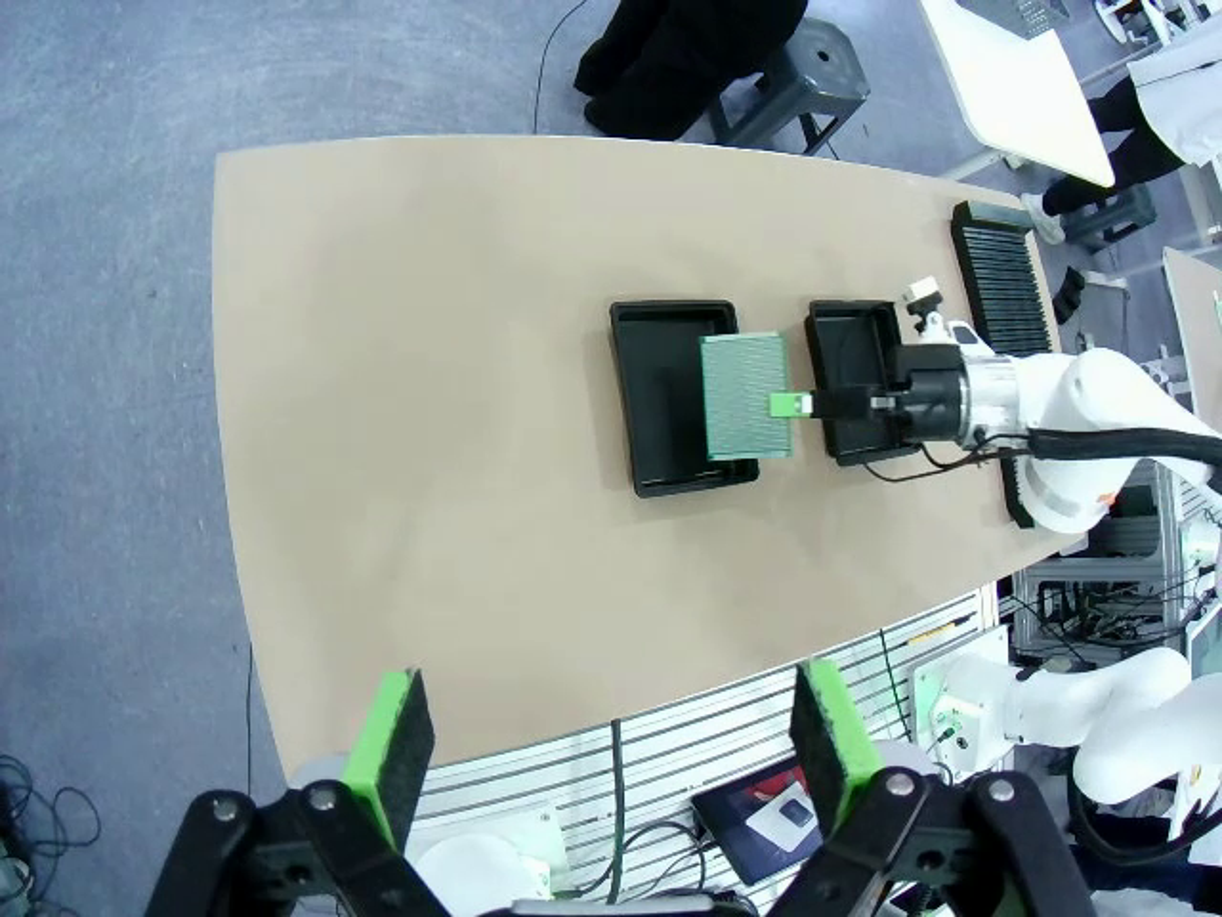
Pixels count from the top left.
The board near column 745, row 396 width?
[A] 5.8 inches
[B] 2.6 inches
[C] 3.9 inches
B
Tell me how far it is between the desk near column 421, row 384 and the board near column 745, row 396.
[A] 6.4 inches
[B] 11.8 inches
B
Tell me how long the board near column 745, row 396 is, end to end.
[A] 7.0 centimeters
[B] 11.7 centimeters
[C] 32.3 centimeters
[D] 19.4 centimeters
B
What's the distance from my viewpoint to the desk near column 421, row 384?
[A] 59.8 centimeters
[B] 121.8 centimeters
A
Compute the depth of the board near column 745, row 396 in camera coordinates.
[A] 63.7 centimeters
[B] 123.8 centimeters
A
